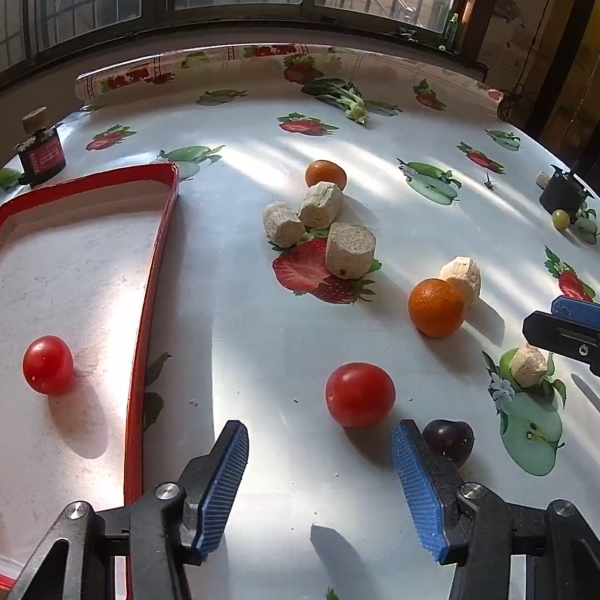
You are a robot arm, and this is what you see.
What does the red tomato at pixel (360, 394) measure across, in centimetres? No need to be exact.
about 3 centimetres

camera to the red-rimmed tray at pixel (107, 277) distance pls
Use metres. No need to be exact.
about 0.19 metres

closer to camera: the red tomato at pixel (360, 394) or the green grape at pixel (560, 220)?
the red tomato

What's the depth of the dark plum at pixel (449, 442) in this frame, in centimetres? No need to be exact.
about 14 centimetres

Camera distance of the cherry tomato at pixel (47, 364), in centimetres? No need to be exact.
about 13 centimetres

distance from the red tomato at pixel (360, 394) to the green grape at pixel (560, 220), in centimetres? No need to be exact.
about 38 centimetres

